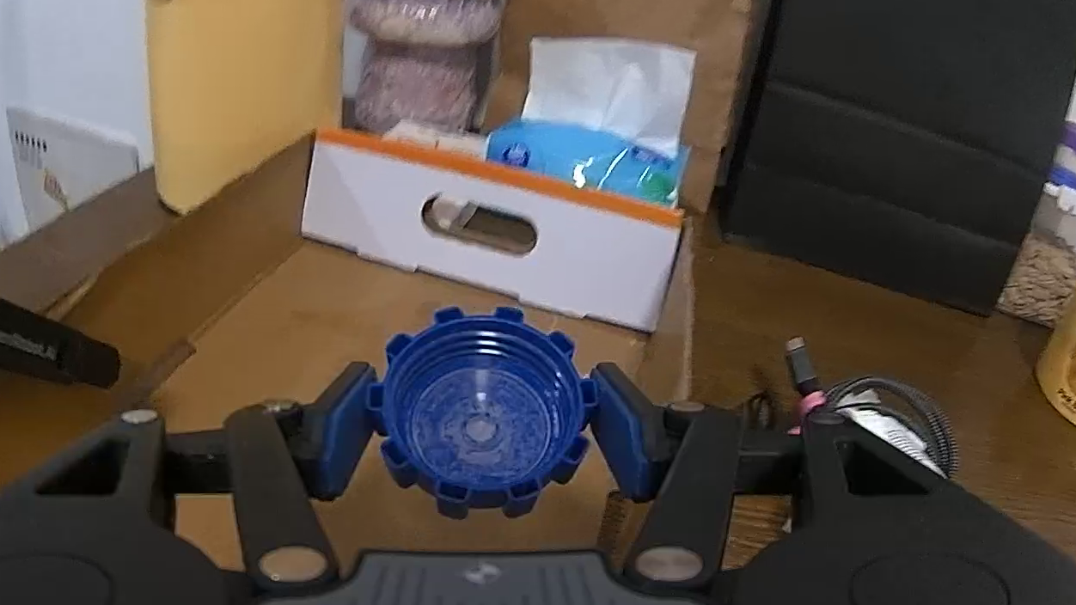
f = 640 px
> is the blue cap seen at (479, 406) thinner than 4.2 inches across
Yep
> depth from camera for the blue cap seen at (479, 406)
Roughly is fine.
5 inches
